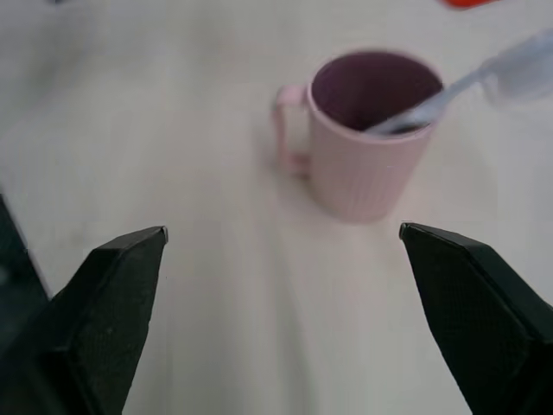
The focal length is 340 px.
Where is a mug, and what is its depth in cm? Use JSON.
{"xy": [358, 172], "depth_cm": 22.2}
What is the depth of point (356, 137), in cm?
19.5
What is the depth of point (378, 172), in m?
0.215
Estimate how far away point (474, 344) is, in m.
0.068
